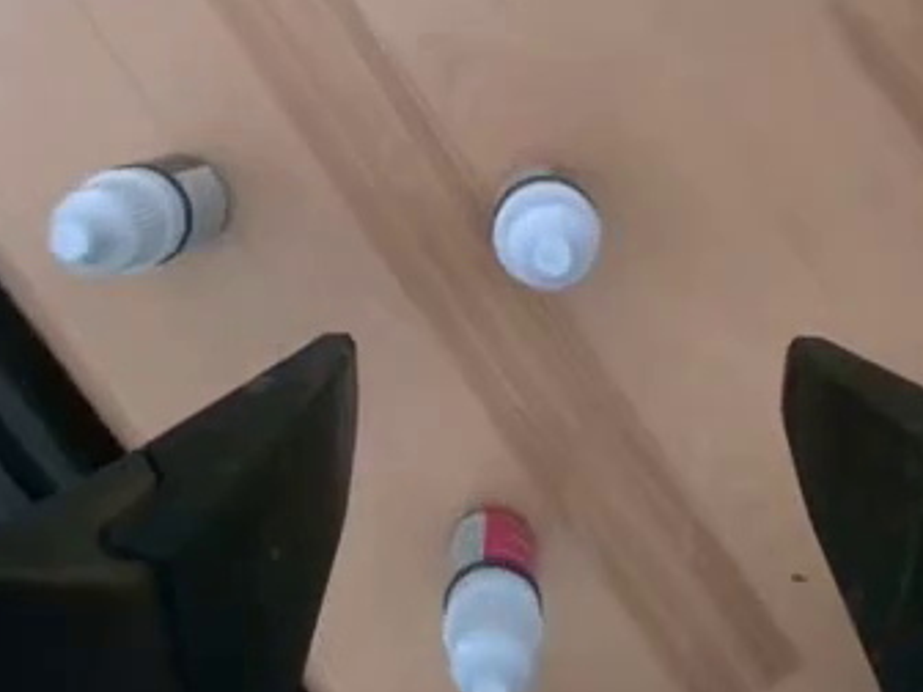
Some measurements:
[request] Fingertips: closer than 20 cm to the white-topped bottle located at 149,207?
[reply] yes
